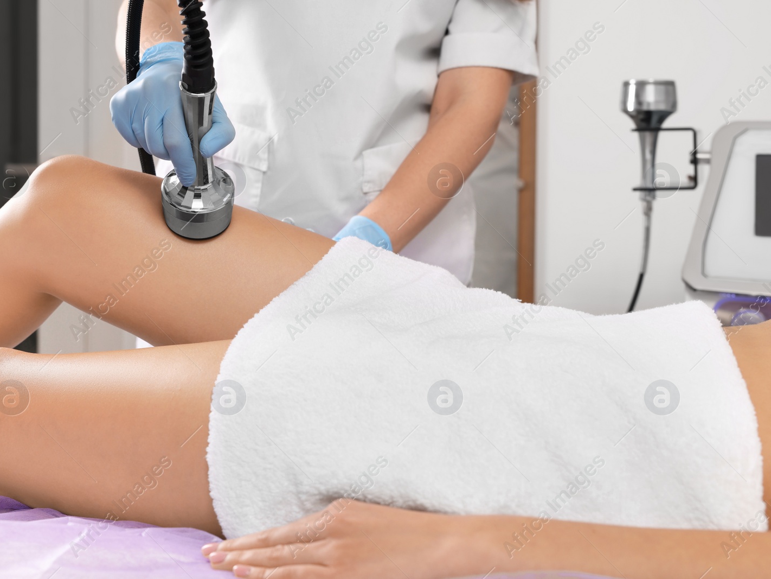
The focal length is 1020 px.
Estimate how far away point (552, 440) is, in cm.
88.3
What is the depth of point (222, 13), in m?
1.41
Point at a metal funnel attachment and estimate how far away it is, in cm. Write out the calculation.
Pixel: (649, 117)
Opposite edges: (649, 80), (649, 196)
Span in the image = 196 - 80 = 116 px
Real span ≈ 16.7 cm
Distance = focal length * real span / span in the image = 1020 * 16.7 / 116 = 146.8 cm
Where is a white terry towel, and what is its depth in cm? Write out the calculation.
Pixel: (507, 407)
Opposite edges: (217, 386), (755, 429)
Span in the image = sqrt((755 - 217)^2 + (429 - 386)^2) = 540 px
Real span ≈ 47.2 cm
Distance = focal length * real span / span in the image = 1020 * 47.2 / 540 = 89.2 cm
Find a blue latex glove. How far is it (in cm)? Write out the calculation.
Pixel: (165, 112)
Opposite edges: (142, 55), (194, 178)
Span in the image = sqrt((194 - 142)^2 + (178 - 55)^2) = 134 px
Real span ≈ 13.8 cm
Distance = focal length * real span / span in the image = 1020 * 13.8 / 134 = 105.0 cm
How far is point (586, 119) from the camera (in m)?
1.92
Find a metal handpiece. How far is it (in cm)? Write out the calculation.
Pixel: (198, 129)
Opposite edges: (182, 82), (204, 186)
Span in the image = sqrt((204 - 182)^2 + (186 - 82)^2) = 106 px
Real span ≈ 10.5 cm
Distance = focal length * real span / span in the image = 1020 * 10.5 / 106 = 101.0 cm
